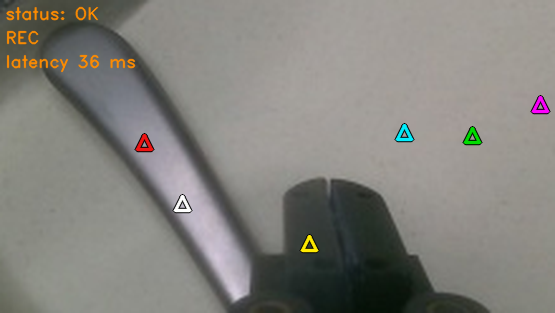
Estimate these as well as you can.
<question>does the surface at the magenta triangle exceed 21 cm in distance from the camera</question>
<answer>No</answer>
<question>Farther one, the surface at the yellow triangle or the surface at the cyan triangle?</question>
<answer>Between the surface at the yellow triangle and the surface at the cyan triangle, the one lying at greater depth is the surface at the cyan triangle.</answer>
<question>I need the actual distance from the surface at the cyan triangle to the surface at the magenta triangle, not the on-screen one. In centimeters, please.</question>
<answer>Straight-line distance, the surface at the cyan triangle to the surface at the magenta triangle: 3.2 cm.</answer>
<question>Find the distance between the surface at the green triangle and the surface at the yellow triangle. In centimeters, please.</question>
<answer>distance from the surface at the green triangle to the surface at the yellow triangle is roughly 6.0 cm</answer>
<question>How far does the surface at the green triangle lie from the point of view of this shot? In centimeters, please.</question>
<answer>The camera sees the surface at the green triangle at a depth of 12.3 cm.</answer>
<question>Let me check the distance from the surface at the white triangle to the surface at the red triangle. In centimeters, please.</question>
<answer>The segment joining the surface at the white triangle and the surface at the red triangle has a length of 1.6 cm.</answer>
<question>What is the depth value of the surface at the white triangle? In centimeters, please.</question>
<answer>As far as I can tell, the surface at the white triangle is 11.7 cm from the camera.</answer>
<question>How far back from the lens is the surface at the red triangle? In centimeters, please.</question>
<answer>The z-distance from the camera to the surface at the red triangle is 12.0 cm.</answer>
